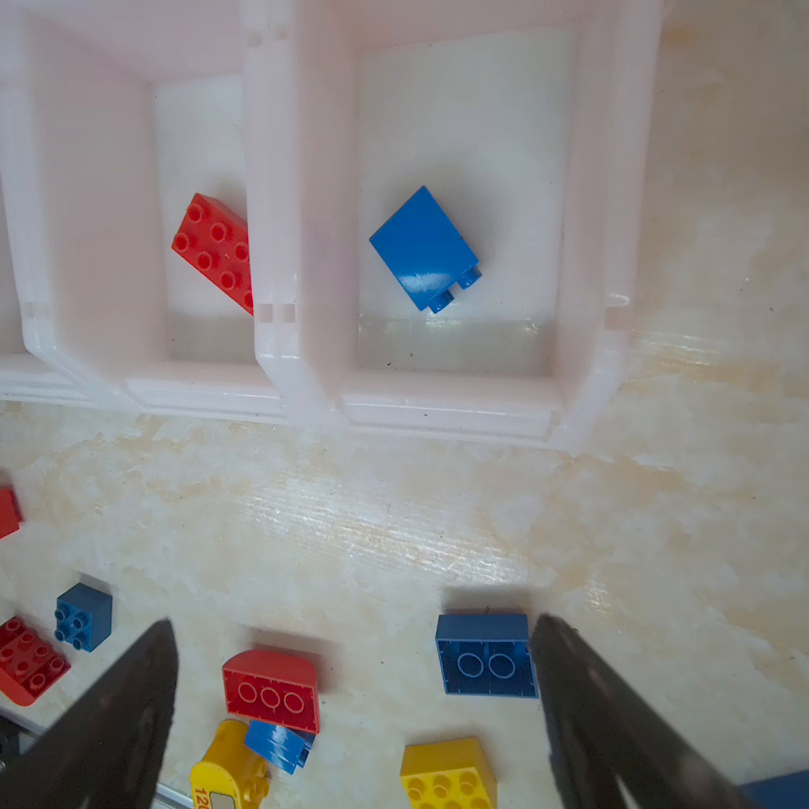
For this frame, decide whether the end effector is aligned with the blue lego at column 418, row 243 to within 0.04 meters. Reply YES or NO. NO
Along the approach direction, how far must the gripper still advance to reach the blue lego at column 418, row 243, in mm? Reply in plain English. Ignoring sideways offset, the blue lego at column 418, row 243 is ahead of the fingertips along the tool axis by 139 millimeters.
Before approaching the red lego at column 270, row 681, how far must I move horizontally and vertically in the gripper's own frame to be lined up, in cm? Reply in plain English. The in-plane displacement from the gripper axis to the red lego at column 270, row 681 amounts to 5.0 centimeters left and 19.2 centimeters down.
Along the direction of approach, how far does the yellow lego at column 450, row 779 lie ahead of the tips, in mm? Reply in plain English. Counting only the direction the gripper points, the yellow lego at column 450, row 779 is ahead of the jaw tips by 75 millimeters.
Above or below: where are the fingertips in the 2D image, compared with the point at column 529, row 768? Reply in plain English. The fingertips appear above the point at column 529, row 768 in the 2D image.
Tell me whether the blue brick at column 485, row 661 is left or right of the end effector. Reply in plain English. With respect to the fingers, the blue brick at column 485, row 661 is located on the right.
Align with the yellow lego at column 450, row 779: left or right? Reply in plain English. With respect to the fingers, the yellow lego at column 450, row 779 is located on the right.
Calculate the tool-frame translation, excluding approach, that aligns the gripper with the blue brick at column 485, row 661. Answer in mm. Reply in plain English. In the tool frame, pointing the fingers straight at the blue brick at column 485, row 661 calls for a shift of 72 millimeters right and 141 millimeters down.
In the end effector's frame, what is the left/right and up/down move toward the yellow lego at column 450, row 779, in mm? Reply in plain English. In the tool frame, pointing the fingers straight at the yellow lego at column 450, row 779 calls for a shift of 57 millimeters right and 217 millimeters down.
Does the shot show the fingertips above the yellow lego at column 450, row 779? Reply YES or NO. YES.
